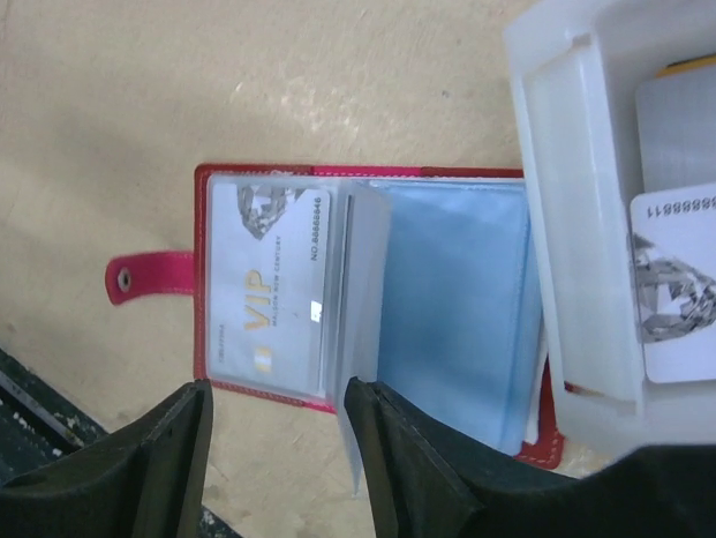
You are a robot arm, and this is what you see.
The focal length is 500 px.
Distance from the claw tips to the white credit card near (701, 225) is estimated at 4.7 inches.
